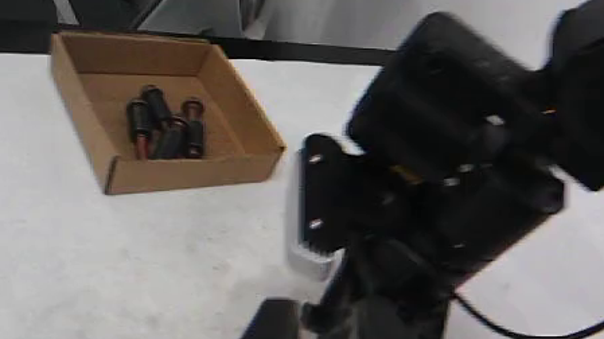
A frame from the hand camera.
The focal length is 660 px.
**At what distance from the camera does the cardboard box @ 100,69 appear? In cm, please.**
approximately 60.4cm

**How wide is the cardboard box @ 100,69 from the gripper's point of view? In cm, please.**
approximately 15.8cm

